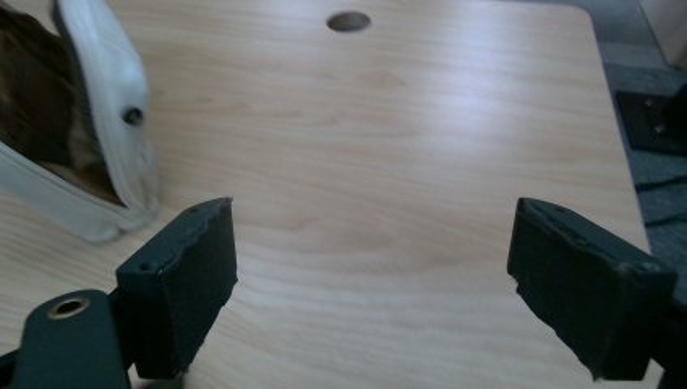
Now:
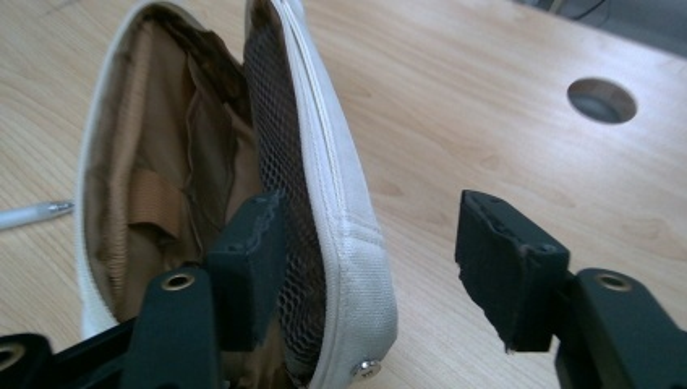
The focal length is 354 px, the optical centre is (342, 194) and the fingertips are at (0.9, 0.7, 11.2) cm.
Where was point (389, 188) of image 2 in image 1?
[201, 100]
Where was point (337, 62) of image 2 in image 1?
[155, 41]
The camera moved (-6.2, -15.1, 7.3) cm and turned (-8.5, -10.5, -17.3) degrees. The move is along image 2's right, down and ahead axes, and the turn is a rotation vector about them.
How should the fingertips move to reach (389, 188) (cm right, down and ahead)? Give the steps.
In image 1: (201, 100)
Lens distortion: small
Corrected for the turn = (201, 100) rotated by (8.5, 10.5, 17.3) degrees = (307, 18)
Parallax in y = 18 - 188 = -170 px
Pixels from centre = 18 - 194 = -176 px
Depth = (focal length * move down - pixels from centre * move ahead) / parallax = (354 * (-15.1) - (-176) * 7.3) / (-170) = (-5345.4 - (-1284.8)) / (-170) = -4060.6 / (-170) = 23.9 cm
Right of the camera = (x - centre x) * depth / focal length = (389 - 342) * 23.9 / 354 = 3.2 cm
Down from the camera = (y - centre y) * depth / focal length = (188 - 194) * 23.9 / 354 = -0.4 cm
Offset = (right, down, depth) - fingertips = (3.2, -0.4, 23.9) - (0.9, 0.7, 11.2) = (2.3, -1.1, 12.7) cm
Between the fingers? no
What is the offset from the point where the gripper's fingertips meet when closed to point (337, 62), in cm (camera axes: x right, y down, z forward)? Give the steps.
In image 1: (155, 41)
Lens distortion: small
Corrected for the turn = (155, 41) rotated by (8.5, 10.5, 17.3) degrees = (279, -54)
Parallax in y = -54 - 62 = -116 px
Pixels from centre = -54 - 194 = -248 px
Depth = (focal length * move down - pixels from centre * move ahead) / parallax = (354 * (-15.1) - (-248) * 7.3) / (-116) = (-5345.4 - (-1810.4)) / (-116) = -3535 / (-116) = 30.5 cm
Right of the camera = (x - centre x) * depth / focal length = (337 - 342) * 30.5 / 354 = -0.4 cm
Down from the camera = (y - centre y) * depth / focal length = (62 - 194) * 30.5 / 354 = -11.4 cm
Offset = (right, down, depth) - fingertips = (-0.4, -11.4, 30.5) - (0.9, 0.7, 11.2) = (-1.3, -12.1, 19.3) cm
Between the fingers? no
